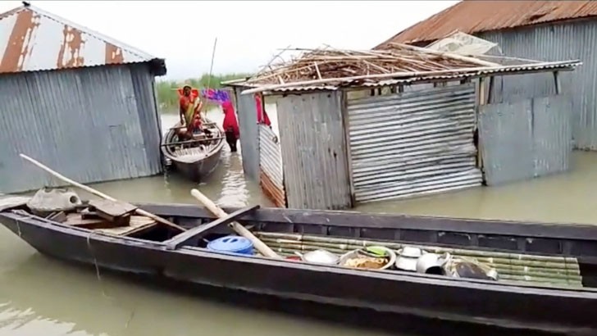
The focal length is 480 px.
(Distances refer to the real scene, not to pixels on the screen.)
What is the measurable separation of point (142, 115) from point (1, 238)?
4365 millimetres

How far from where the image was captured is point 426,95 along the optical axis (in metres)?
8.14

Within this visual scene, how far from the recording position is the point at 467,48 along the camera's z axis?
33.2ft

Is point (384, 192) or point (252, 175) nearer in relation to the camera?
point (384, 192)

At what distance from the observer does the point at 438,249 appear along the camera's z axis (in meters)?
4.93

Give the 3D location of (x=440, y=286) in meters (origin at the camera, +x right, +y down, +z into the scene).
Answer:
(1.14, 0.95, 3.80)

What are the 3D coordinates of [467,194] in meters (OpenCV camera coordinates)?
(2.93, 0.46, 8.28)

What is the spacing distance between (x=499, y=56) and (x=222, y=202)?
6.46 m

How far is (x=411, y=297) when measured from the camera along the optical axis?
3975mm

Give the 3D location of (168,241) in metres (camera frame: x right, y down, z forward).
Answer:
(-1.38, 0.78, 5.05)

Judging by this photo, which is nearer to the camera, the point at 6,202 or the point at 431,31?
the point at 6,202

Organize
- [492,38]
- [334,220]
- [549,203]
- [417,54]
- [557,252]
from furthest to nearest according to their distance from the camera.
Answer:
[492,38], [417,54], [549,203], [334,220], [557,252]

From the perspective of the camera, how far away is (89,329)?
4.92 m

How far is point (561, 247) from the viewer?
4.63m

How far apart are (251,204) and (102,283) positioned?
343 centimetres

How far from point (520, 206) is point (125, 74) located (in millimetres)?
8571

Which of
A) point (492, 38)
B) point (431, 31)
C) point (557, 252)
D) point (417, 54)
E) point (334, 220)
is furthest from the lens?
point (431, 31)

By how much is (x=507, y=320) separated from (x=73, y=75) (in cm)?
1004

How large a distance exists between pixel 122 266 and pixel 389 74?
16.0 feet

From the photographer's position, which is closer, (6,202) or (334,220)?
(334,220)

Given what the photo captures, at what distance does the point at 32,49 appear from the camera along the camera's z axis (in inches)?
409

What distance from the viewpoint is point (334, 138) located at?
764 cm

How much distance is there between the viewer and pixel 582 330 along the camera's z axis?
3.50 m
